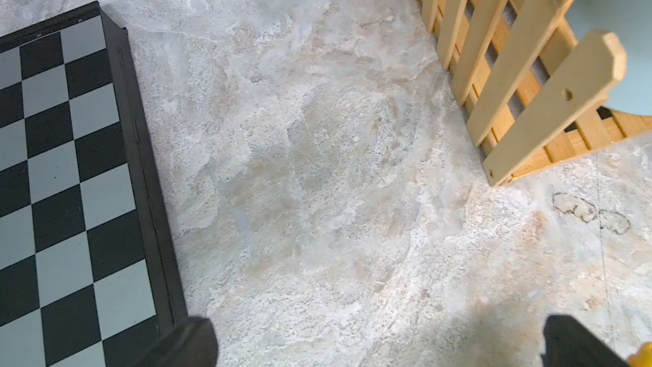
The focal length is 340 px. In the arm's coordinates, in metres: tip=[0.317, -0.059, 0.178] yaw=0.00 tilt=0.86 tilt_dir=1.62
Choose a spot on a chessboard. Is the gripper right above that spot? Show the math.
Chessboard: pixel (44, 295)
Going straight down, the gripper lands at: (391, 305)
Gap right in the image ≈ -0.232 m
Gap up in the image ≈ 0.007 m
Image right, in the arm's axes = (cos(yaw), sin(yaw)) = (cos(0.00), sin(0.00)) = (1.000, 0.000)
Image up, in the arm's axes = (-sin(yaw), cos(yaw)) = (0.000, 1.000)
Move = gap right × image right + gap up × image up = -0.232 × (1.000, 0.000) + 0.007 × (0.000, 1.000) = (-0.232, 0.007) m
Target = tip + move = (0.317, -0.059) + (-0.232, 0.007) = (0.085, -0.052) m
Distance to move = √((-0.232)² + 0.007²) = 0.232 m
Lined up (within 0.02 m)? 0.232 ≥ 0.02, so no
